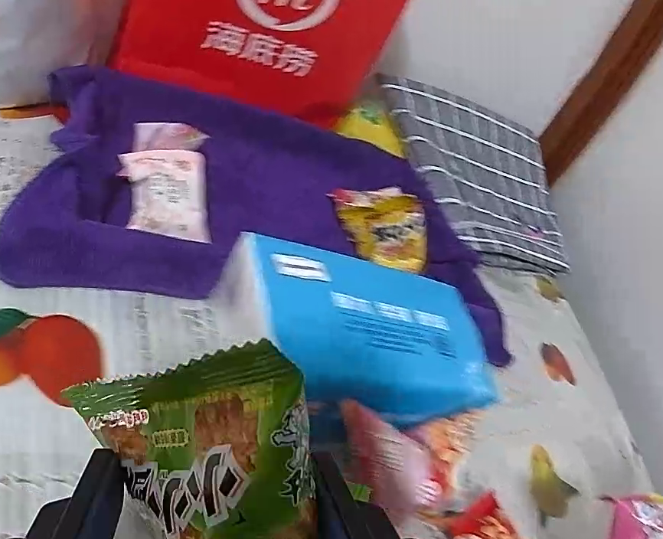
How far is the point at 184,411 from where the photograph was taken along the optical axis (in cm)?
8.2

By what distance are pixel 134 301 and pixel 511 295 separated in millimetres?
413

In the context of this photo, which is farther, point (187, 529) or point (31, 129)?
point (31, 129)

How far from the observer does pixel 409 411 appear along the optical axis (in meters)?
0.23

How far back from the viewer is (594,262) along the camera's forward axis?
71.2 cm

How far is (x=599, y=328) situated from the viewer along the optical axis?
27.25 inches

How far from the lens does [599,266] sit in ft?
2.31

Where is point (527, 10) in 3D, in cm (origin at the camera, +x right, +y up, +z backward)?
(30.0, 36.9, -55.6)

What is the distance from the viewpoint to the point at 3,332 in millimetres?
180

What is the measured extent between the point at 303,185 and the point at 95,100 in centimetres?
18.9

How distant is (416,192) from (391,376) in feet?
0.94

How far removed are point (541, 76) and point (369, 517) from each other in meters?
0.76

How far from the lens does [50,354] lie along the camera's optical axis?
188mm

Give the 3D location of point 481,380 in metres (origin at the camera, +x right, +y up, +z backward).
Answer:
(0.089, -0.060, -0.258)

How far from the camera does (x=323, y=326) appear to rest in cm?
21.3

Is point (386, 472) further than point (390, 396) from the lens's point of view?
No

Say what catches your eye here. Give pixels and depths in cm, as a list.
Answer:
- yellow packet (389, 228): 35.2 cm
- pink packet (167, 192): 27.2 cm
- purple towel (257, 169): 39.2 cm
- green snack packet (227, 498): 8.0 cm

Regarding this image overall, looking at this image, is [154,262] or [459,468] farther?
[154,262]
